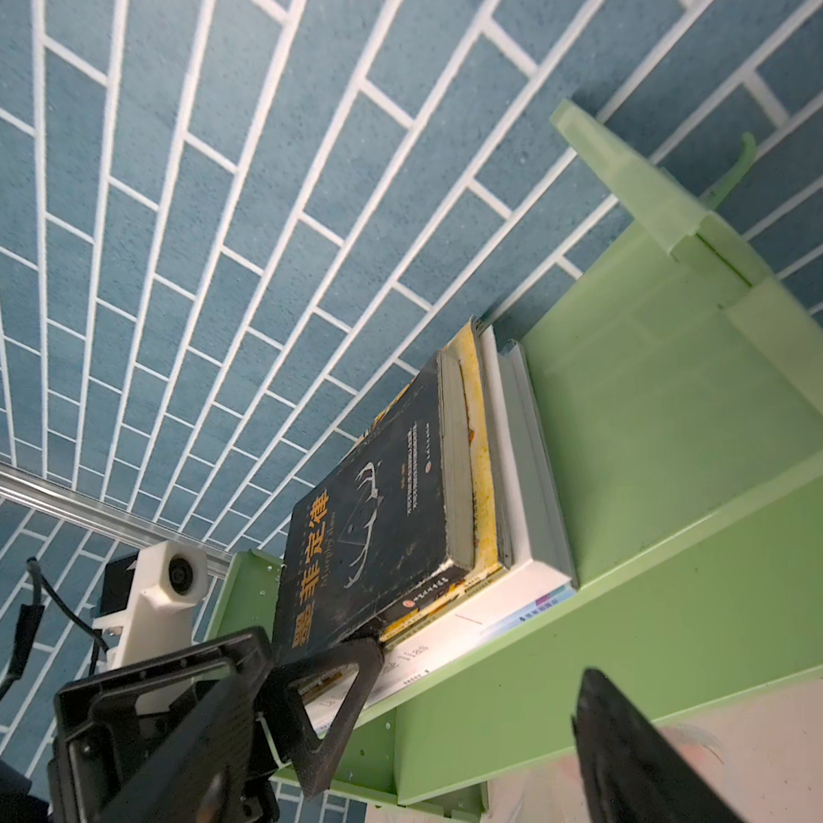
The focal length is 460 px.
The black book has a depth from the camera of 11.1 in.
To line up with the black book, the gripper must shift left.
